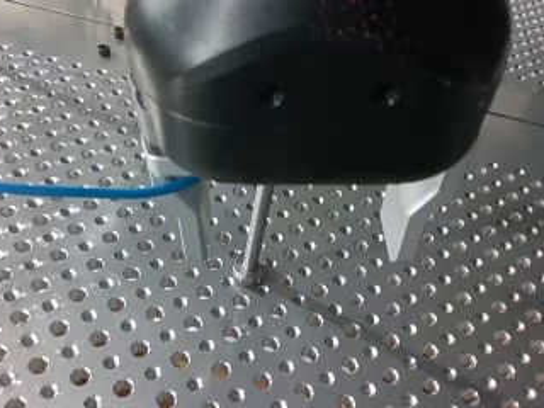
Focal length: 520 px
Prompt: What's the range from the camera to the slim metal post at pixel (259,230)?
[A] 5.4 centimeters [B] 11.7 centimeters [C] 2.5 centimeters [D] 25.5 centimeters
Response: [D]

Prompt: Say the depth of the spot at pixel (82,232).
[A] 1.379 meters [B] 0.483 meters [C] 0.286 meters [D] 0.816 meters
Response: [C]

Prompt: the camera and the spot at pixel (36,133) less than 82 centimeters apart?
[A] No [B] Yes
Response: [B]

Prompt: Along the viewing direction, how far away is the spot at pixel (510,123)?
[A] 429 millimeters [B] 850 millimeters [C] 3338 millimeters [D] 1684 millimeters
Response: [A]

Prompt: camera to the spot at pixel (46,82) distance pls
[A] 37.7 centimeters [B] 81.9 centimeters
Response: [A]

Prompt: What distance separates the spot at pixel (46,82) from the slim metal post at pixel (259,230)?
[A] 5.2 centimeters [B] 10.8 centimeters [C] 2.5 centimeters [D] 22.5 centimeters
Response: [D]

